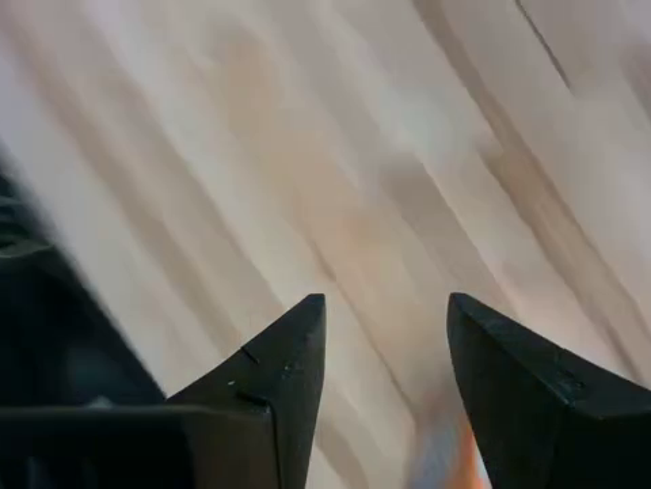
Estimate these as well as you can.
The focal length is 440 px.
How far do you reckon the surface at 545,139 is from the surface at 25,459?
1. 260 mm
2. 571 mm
1
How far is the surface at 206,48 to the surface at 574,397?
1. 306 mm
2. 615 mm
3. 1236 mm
1
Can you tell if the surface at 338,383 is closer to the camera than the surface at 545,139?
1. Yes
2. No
2
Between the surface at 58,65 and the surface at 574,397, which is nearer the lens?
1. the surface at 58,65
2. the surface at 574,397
2
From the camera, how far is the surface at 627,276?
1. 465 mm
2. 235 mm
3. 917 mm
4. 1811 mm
2
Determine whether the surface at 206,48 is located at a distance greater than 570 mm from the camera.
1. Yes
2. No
2
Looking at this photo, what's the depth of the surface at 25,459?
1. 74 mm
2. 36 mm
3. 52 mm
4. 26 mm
2
